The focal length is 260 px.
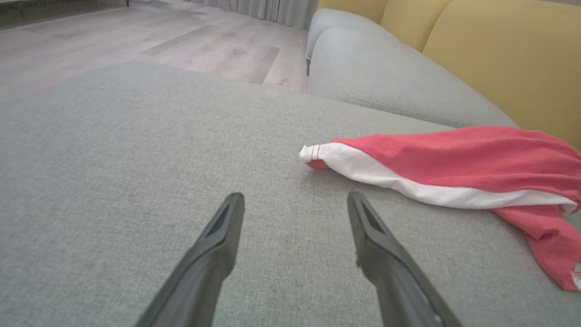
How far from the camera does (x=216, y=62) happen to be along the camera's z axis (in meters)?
1.677

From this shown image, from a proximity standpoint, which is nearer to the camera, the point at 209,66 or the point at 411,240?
the point at 411,240

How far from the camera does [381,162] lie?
0.799 feet

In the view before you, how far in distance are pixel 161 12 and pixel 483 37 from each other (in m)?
2.709

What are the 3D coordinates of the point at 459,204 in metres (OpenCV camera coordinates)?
(0.160, 0.039, 0.239)

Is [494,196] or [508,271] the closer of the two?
[508,271]

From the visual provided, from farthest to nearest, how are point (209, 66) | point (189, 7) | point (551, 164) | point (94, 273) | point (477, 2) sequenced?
point (189, 7) > point (209, 66) > point (477, 2) > point (551, 164) > point (94, 273)

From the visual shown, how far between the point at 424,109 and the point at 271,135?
494 millimetres

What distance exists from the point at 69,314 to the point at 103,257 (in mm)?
34

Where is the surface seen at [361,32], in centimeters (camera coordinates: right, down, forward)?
(35.7, -65.7, 132.9)

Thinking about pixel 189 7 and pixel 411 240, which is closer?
pixel 411 240

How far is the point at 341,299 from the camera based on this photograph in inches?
6.42

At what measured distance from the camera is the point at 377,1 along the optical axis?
2485 millimetres

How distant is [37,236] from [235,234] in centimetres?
16.3

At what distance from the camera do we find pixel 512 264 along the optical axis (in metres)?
0.207

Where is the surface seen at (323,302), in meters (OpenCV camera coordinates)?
(0.021, 0.089, 0.160)

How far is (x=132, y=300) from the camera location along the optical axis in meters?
0.143

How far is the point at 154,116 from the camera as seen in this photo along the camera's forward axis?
0.290m

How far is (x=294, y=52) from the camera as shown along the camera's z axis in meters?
2.287

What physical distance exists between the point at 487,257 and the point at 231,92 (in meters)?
0.359

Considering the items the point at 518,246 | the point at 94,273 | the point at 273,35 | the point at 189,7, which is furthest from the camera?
the point at 189,7

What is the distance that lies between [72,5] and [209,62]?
160.0 cm

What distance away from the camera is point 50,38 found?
146.6cm
